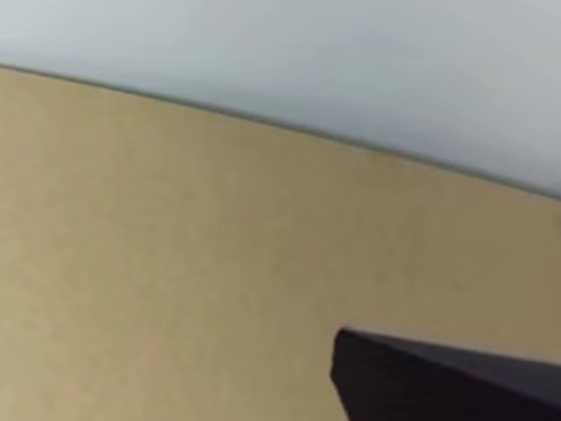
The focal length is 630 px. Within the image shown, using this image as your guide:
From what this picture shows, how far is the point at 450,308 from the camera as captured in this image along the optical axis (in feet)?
2.05

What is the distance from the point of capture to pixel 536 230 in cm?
77.9

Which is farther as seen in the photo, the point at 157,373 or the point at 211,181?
the point at 211,181

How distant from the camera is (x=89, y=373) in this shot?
16.59 inches

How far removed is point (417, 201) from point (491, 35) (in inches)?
7.83

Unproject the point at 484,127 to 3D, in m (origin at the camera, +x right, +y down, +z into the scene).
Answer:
(0.254, -0.098, 0.736)

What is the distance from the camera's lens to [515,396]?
0.213ft

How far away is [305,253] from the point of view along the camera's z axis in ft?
1.88

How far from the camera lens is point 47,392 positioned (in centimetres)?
39.9

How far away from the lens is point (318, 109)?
668mm

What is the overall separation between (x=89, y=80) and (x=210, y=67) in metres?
0.12

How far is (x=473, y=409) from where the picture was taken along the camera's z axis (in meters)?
0.07

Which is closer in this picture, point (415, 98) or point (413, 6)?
point (413, 6)

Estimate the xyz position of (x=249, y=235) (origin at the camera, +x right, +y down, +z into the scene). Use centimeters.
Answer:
(-2.7, 2.2, 55.3)

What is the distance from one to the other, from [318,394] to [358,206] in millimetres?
211

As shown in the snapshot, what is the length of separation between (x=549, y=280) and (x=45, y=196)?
60.1 centimetres

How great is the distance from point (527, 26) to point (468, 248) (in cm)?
25.1

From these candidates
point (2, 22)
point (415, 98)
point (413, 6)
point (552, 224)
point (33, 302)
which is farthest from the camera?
point (552, 224)

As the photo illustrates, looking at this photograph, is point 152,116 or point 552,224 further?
point 552,224

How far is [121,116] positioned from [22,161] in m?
0.11

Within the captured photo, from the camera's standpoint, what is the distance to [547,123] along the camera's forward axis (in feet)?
2.45

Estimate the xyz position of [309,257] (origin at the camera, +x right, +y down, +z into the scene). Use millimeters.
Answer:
(27, 43, 574)

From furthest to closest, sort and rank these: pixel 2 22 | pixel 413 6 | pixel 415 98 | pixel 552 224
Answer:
pixel 552 224
pixel 415 98
pixel 413 6
pixel 2 22
